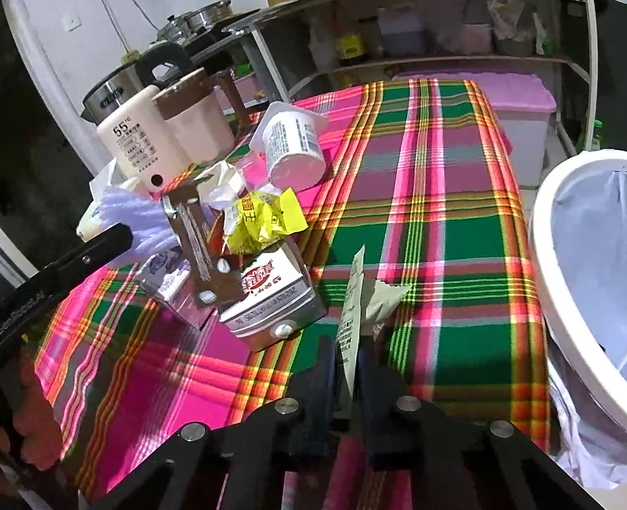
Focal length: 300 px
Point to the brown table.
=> This photo doesn't show any brown table.
